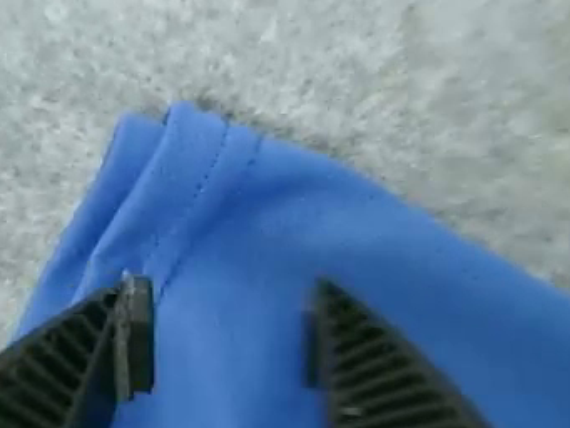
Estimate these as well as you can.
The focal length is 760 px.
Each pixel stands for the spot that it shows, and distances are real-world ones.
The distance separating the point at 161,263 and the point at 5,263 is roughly 3.5 centimeters.
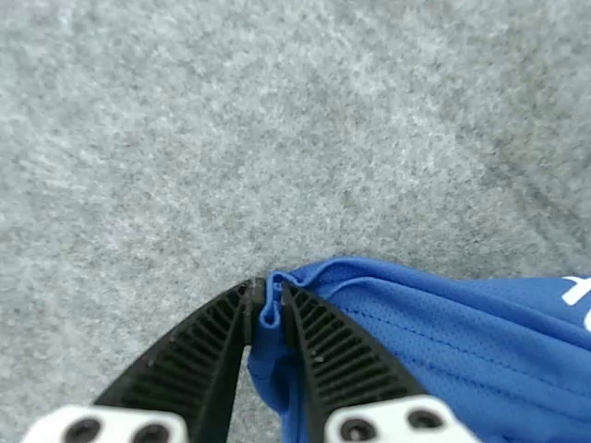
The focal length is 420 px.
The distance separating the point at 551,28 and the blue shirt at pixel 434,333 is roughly 8.6 centimeters.
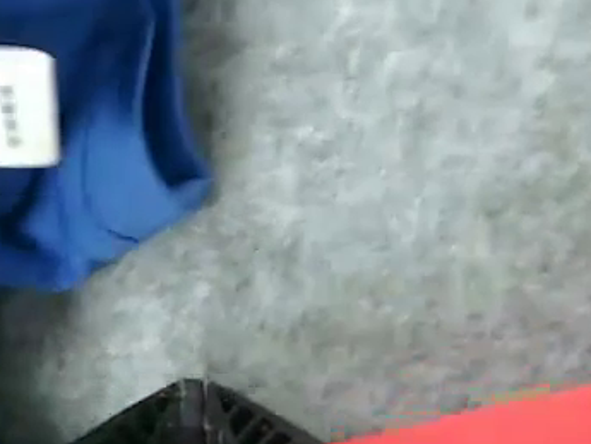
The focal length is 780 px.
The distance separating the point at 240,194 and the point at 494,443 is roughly 5.4 centimeters.
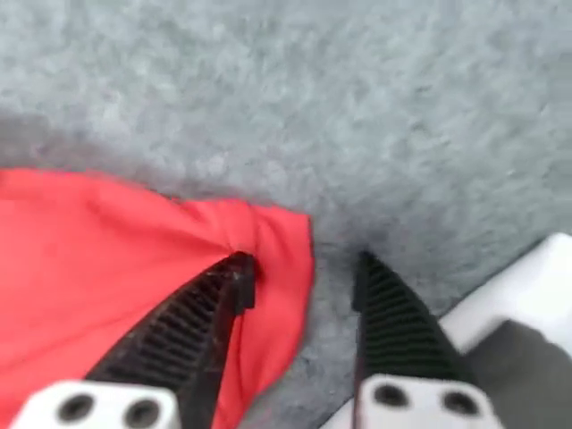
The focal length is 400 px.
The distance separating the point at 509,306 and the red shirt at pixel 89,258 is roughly 11.8 centimeters.
